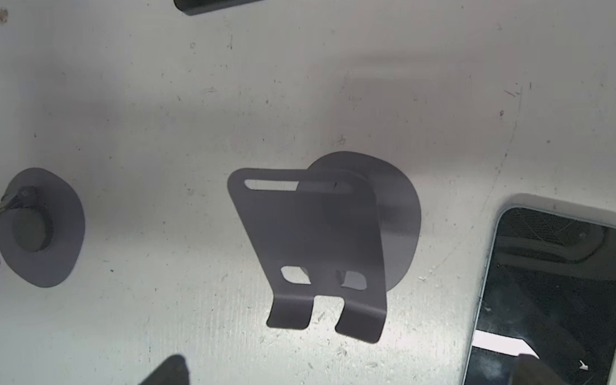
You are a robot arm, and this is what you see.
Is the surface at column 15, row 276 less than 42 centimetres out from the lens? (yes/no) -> yes
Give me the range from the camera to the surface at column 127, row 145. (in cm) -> approximately 28.4 centimetres
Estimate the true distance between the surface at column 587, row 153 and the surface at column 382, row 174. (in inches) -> approximately 4.4 inches
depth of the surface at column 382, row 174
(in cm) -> approximately 22.5 centimetres
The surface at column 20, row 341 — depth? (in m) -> approximately 0.328 metres
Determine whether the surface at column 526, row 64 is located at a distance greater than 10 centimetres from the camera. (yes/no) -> yes
